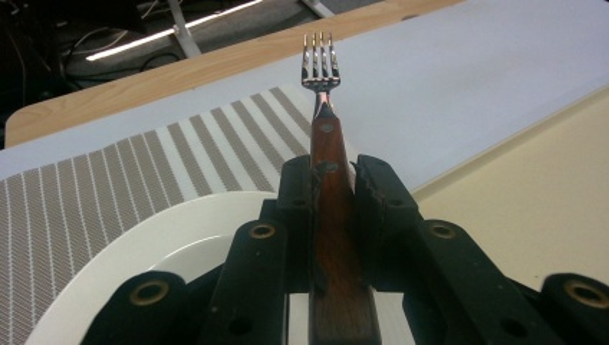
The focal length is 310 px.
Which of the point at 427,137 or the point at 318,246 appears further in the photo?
the point at 427,137

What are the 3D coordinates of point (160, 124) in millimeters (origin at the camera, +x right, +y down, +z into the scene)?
(-141, -47, 306)

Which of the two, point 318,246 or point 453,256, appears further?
point 318,246

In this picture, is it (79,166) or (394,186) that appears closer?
(394,186)

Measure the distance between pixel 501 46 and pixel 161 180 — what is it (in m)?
0.428

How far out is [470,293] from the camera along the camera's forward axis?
5.4 centimetres

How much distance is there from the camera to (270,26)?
1.611 meters

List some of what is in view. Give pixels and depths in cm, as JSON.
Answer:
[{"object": "fork", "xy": [323, 135], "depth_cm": 15.4}]

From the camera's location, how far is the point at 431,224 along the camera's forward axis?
0.243ft

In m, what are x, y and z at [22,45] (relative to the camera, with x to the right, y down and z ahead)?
(-0.955, -0.432, 1.053)

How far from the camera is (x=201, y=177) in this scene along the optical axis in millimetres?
267

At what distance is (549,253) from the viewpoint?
22.2 centimetres

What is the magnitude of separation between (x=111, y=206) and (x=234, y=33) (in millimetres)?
1514

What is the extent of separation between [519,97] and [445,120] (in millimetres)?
97

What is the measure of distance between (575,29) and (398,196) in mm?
518

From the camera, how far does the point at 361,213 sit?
92 millimetres

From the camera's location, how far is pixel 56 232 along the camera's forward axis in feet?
0.773

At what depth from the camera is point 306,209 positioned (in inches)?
3.13
